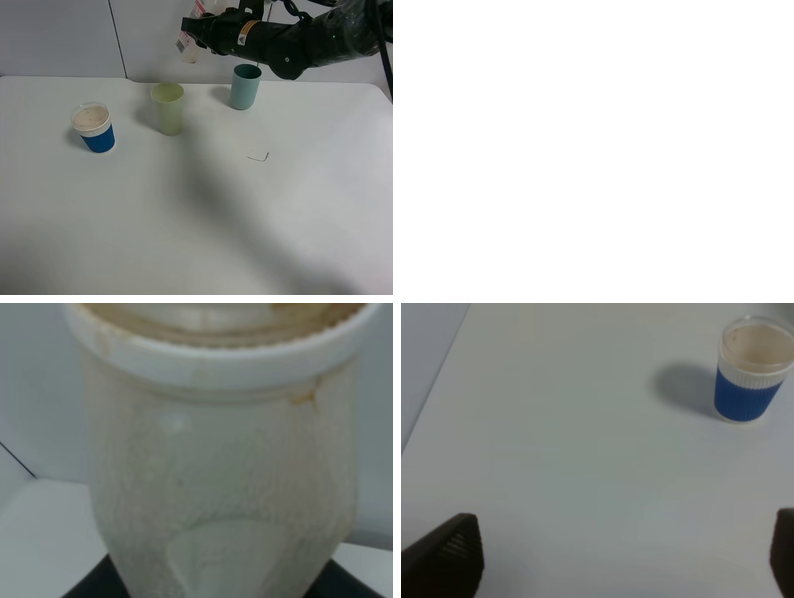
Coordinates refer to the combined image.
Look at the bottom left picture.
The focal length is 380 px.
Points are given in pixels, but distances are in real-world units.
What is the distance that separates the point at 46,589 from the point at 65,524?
0.363 feet

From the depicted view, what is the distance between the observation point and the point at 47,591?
1.530 feet

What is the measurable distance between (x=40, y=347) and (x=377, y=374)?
302 millimetres

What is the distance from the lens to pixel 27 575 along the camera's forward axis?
0.504 metres

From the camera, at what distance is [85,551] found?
19.52 inches

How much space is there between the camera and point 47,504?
621mm

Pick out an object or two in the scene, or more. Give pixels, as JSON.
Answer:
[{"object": "bottle", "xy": [223, 462]}]

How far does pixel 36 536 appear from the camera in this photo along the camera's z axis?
0.560 meters

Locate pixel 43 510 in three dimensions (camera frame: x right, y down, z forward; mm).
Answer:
(-242, 94, 611)

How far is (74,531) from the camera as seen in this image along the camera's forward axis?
0.540 metres

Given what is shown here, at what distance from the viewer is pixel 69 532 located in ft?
1.772

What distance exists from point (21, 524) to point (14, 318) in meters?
0.352

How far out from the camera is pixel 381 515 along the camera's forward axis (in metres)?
0.356

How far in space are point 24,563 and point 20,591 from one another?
4.7cm

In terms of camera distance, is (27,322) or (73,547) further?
(73,547)

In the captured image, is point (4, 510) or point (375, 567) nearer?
point (375, 567)

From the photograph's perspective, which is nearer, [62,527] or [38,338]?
[38,338]

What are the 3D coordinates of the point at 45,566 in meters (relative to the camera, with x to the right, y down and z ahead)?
(-0.197, 0.151, 0.506)
